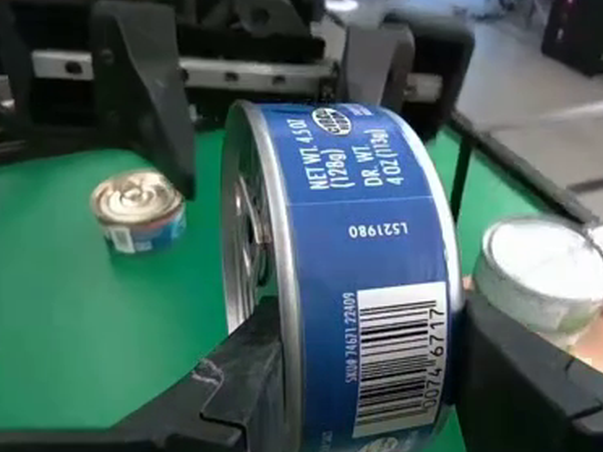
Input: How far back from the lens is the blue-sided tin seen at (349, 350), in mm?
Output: roughly 86mm
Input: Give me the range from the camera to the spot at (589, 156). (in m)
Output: roughly 2.438m
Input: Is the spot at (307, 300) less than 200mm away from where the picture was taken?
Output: yes
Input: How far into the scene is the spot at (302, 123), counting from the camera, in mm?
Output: roughly 101mm
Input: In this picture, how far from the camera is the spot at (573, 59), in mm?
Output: roughly 3190mm
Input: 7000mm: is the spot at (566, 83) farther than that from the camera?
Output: no
